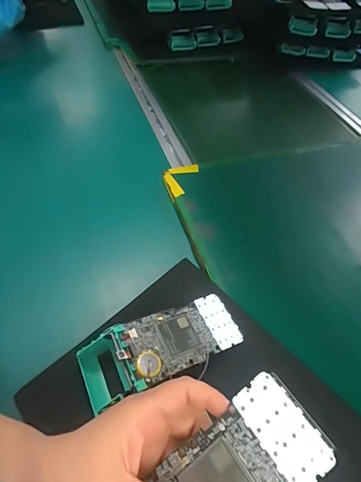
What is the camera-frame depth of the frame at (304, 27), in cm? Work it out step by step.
Edges: (288, 24), (317, 29)
Actual size across the line of sight ≈ 8.1 cm
Size in pixels = √((317 − 288)² + (29 − 24)²) = 29 px
Focal length ≈ 340 px
Distance = focal length × actual size ÷ size in pixels = 340 × 8.1 ÷ 29 = 95.0 cm
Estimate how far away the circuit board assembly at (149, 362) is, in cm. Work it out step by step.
Edges: (84, 384), (230, 313)
Actual size across the line of sight ≈ 17.8 cm
Size in pixels = √((230 − 84)² + (384 − 313)²) = 162 px
Distance = focal length × actual size ÷ size in pixels = 340 × 17.8 ÷ 162 = 37.4 cm
